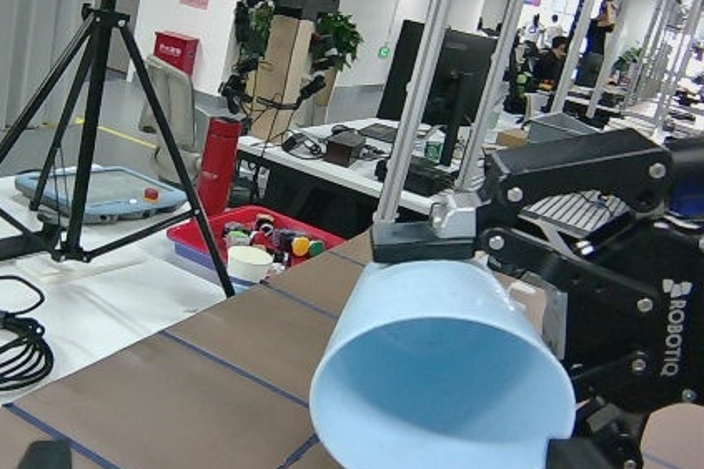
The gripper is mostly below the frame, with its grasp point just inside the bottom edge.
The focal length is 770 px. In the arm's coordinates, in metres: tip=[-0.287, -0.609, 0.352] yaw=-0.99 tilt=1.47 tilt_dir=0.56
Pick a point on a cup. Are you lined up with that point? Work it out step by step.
Cup: pixel (441, 396)
Going straight down, the gripper lands: below the picture
Offset right in the picture: about 0.058 m
Offset up in the picture: about 0.105 m
Picture right, in the arm's axes = (cos(yaw), sin(yaw)) = (cos(-0.99), sin(-0.99)) = (0.549, -0.836)
Picture up, in the arm's axes = (-sin(yaw), cos(yaw)) = (0.836, 0.549)
Move = offset right * picture right + offset up * picture up = 0.058 * (0.549, -0.836) + 0.105 * (0.836, 0.549) = (0.120, 0.009) m
New position = tip + move = (-0.287, -0.609) + (0.120, 0.009) = (-0.167, -0.600) m
Length of the move = sqrt(0.120^2 + 0.009^2) = 0.120 m
Lined up (within 0.02 m)? 0.120 >= 0.02, so no
